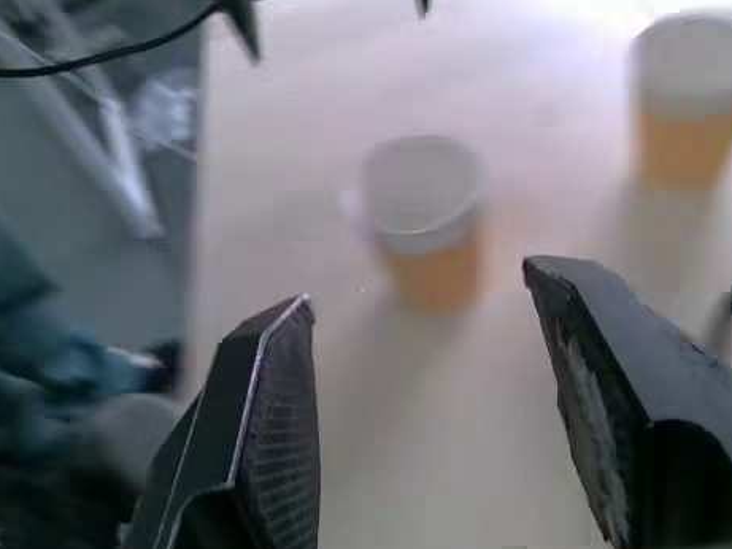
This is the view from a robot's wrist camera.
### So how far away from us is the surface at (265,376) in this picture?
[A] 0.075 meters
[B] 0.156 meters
[A] 0.075 meters

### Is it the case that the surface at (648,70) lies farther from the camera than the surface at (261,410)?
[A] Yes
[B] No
[A] Yes

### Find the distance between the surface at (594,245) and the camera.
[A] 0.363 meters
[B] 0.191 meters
[A] 0.363 meters

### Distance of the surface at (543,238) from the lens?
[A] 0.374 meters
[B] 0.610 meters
[A] 0.374 meters

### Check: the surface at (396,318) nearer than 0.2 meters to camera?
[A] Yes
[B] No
[B] No

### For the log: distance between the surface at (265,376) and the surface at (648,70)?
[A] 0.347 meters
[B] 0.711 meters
[A] 0.347 meters

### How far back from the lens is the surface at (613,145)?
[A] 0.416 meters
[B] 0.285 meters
[A] 0.416 meters

